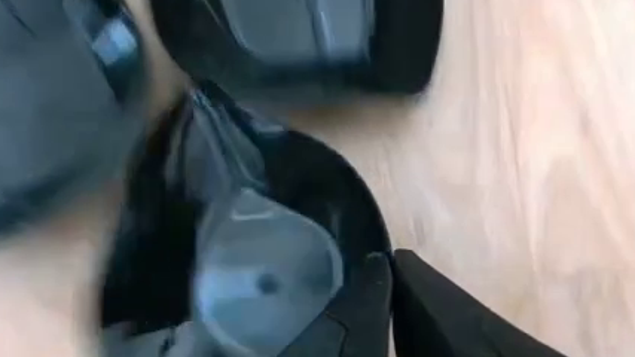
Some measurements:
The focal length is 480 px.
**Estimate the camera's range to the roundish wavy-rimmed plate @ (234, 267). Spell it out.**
thirteen centimetres

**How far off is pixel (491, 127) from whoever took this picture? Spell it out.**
fifteen centimetres

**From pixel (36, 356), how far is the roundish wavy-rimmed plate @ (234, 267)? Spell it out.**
eight centimetres

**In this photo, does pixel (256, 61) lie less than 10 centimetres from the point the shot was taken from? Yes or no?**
no

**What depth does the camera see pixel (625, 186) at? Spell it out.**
fifteen centimetres

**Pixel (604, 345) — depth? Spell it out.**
fourteen centimetres

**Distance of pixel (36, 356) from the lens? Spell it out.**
sixteen centimetres

